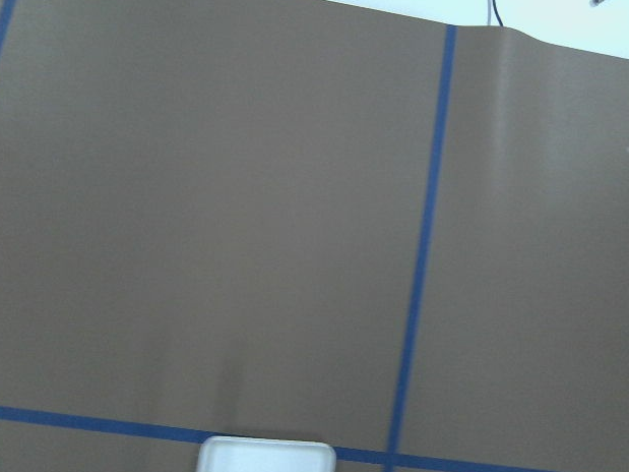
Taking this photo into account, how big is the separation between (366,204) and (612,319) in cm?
25.2

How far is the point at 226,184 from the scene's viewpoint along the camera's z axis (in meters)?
0.42

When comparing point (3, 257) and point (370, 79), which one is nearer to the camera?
point (3, 257)

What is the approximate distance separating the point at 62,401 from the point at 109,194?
0.572 feet

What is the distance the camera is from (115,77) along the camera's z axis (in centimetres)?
42.3

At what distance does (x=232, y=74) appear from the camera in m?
0.43

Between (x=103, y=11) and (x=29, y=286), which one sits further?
(x=103, y=11)

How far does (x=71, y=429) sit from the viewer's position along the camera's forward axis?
381mm

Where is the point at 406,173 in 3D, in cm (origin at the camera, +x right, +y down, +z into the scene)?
(8.5, -5.8, 43.7)

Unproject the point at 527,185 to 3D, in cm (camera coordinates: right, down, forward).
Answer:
(20.1, -4.7, 44.6)

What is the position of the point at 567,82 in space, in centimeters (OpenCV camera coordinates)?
(24.8, -15.0, 46.4)

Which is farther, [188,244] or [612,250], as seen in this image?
[612,250]

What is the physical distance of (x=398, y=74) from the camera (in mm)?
449

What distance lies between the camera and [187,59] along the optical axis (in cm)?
43.2

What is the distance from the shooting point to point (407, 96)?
17.60 inches

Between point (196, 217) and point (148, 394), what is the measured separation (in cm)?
15.3

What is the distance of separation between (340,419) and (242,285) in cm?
14.2

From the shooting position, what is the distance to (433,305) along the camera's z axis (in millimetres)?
422

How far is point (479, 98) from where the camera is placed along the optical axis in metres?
0.45

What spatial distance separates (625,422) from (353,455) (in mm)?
251

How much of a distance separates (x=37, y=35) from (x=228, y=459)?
407 mm
